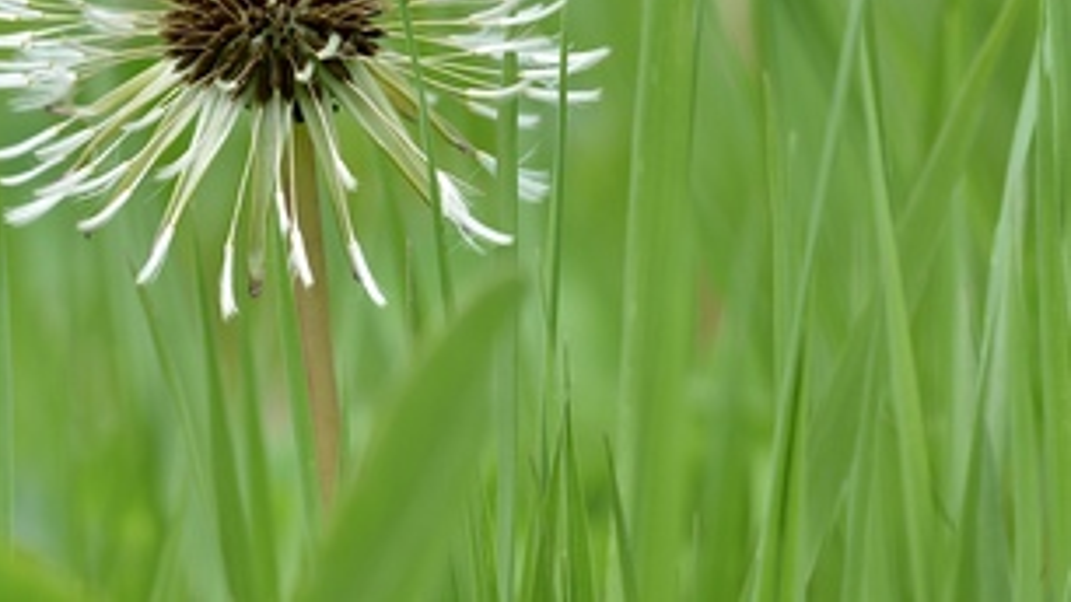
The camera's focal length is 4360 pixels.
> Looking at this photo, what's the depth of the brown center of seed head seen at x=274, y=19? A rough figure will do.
28cm
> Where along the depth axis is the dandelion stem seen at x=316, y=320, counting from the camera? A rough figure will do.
27cm
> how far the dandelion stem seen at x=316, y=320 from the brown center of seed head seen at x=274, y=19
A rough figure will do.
2cm
